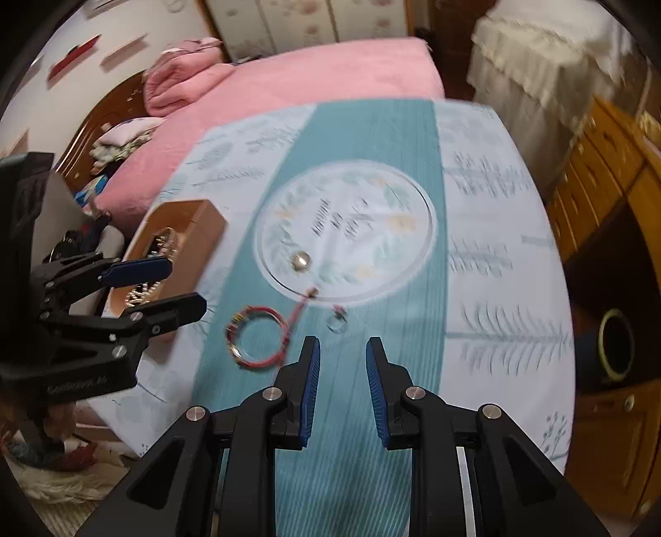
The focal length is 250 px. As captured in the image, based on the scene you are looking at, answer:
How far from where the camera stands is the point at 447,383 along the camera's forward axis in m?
0.184

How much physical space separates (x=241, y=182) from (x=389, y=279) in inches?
10.79

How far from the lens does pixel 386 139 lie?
0.331 m

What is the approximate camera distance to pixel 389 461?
164 millimetres

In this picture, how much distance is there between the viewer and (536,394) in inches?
6.26

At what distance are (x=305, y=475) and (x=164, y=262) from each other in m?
0.209

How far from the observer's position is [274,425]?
0.069 meters

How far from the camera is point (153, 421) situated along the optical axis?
206 millimetres

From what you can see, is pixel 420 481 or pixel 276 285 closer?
pixel 420 481

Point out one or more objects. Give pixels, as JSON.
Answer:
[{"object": "small blurred ring", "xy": [338, 322]}]

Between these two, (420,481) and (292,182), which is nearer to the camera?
(420,481)

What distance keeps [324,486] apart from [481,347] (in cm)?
17.9

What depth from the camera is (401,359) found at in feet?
0.659

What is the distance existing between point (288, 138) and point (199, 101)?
4.828ft

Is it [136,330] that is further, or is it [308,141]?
[308,141]

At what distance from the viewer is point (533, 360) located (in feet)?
0.568

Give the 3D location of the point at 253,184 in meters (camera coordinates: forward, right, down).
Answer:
(0.337, -0.130, -0.146)

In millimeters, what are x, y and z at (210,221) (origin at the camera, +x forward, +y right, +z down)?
(278, -163, -78)
